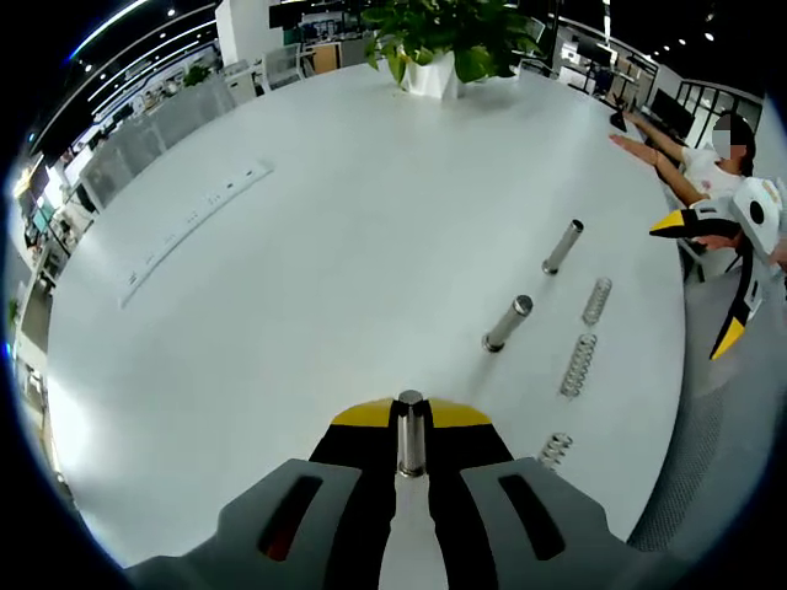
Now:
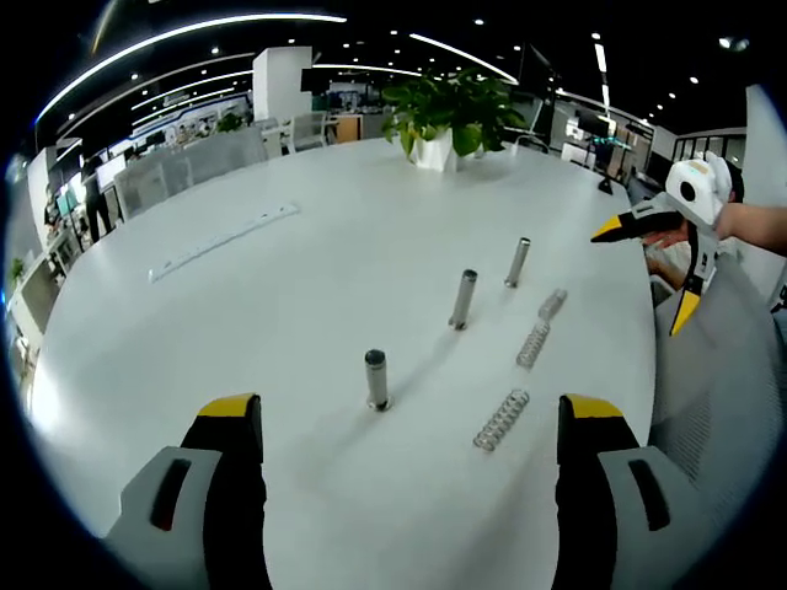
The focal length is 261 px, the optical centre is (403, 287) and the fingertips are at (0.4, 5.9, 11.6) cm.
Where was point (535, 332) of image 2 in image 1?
[583, 345]
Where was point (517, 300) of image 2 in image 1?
[557, 291]
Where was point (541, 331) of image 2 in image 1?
[590, 342]
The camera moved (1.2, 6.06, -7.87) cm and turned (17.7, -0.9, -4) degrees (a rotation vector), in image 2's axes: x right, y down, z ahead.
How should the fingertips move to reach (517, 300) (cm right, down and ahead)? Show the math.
Same point in image 1: (557, 291)
Lens distortion: significant, but it mostly cancels in the depth
With the camera's turn undone = (557, 291) rotated by (-17.7, 0.9, 4) degrees = (569, 387)
Shift in y = 387 - 300 = 87 px
Pixels from centre = 387 - 287 = 100 px
Depth = (focal length × move down - pixels from centre × move ahead) / shift = (261 × 6.06 - 100 × (-7.87)) / 87 = (1581.66 - (-787)) / 87 = 2368.66 / 87 = 27.2 cm
Right of the camera ≈ 12.7 cm
Down from the camera ≈ 1.4 cm
From the fingertips = (right, down, depth) - fingertips = (12.7, 1.4, 27.2) - (0.4, 5.9, 11.6) = (12.3, -4.5, 15.6) cm
Would the fingertips close on that exact spot? no
